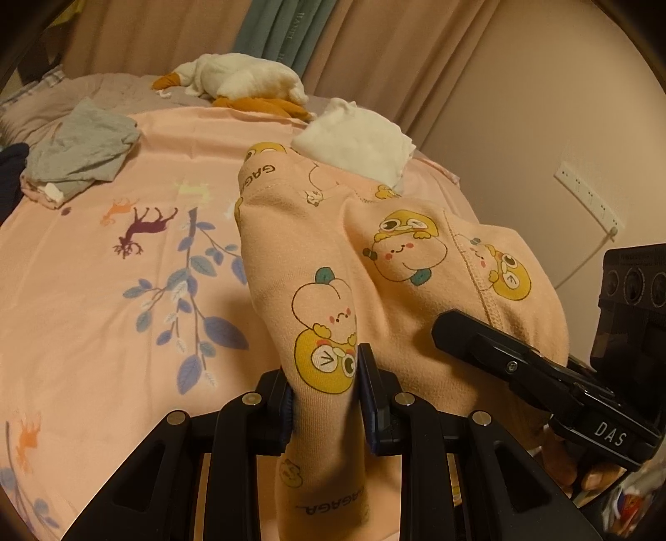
<question>How far away does the point at (256, 377) sit from the point where this was shot (mm)? Use a full sentence.</question>
<answer>The point at (256, 377) sits 228 millimeters from the camera.</answer>
<question>How far away does the peach cartoon garment at pixel (375, 266) sit from the point where this was shot (mm)? Use a full sentence.</question>
<answer>The peach cartoon garment at pixel (375, 266) sits 127 millimeters from the camera.</answer>
<question>How far away does the point at (483, 340) sit from the point where this was shot (mm)? Use a full sentence.</question>
<answer>The point at (483, 340) sits 90 millimeters from the camera.</answer>
<question>How far away does the point at (154, 341) sit from the point where this was shot (mm)? Use a full sentence.</question>
<answer>The point at (154, 341) sits 204 millimeters from the camera.</answer>
<question>How far away does the point at (253, 435) sit from the point where this was shot (mm)? Use a full sentence.</question>
<answer>The point at (253, 435) sits 65 millimeters from the camera.</answer>
<question>How far away does the point at (438, 274) sit from the point where this was shot (mm)? Use a full sentence.</question>
<answer>The point at (438, 274) sits 114 millimeters from the camera.</answer>
<question>Give the depth of the point at (293, 239) relative to the camera. (in mm) Use a full sentence.</question>
<answer>The point at (293, 239) sits 106 millimeters from the camera.</answer>
<question>What distance separates the point at (425, 312) from the camera (mm)? Use a full sentence.</question>
<answer>Relative to the camera, the point at (425, 312) sits at a depth of 111 millimeters.</answer>
